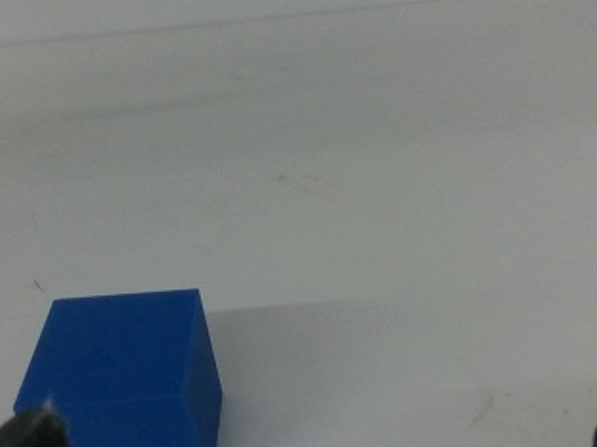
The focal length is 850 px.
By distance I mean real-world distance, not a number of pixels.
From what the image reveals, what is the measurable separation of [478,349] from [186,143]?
0.761 ft

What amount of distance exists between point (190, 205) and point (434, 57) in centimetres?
20.9

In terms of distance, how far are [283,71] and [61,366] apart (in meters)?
0.337

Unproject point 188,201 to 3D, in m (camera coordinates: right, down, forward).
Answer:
(-0.056, -0.011, 0.433)

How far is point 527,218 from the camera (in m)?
0.390

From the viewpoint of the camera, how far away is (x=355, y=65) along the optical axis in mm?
553

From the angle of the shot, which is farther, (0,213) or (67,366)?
(0,213)

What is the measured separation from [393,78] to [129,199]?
0.187m

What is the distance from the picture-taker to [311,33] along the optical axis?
0.609 m

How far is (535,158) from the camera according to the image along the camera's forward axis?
1.422 feet

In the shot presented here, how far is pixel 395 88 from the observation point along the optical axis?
51.9 centimetres

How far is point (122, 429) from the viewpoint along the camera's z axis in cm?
25.1

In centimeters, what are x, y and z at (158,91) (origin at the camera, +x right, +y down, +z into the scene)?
(-9.1, -8.5, 55.2)

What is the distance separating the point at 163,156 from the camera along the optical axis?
0.478 meters

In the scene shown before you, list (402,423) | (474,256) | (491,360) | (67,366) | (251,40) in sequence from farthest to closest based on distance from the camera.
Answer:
(251,40)
(474,256)
(491,360)
(402,423)
(67,366)

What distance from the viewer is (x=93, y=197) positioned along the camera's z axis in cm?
44.7

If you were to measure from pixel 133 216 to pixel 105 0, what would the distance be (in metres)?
0.265

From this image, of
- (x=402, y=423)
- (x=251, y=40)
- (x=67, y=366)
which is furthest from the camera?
(x=251, y=40)

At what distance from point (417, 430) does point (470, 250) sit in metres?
0.107

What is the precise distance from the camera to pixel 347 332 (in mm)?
337

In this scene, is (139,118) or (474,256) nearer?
(474,256)

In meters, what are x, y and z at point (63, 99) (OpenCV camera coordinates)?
(-0.154, -0.081, 0.560)

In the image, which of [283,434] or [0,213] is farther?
[0,213]
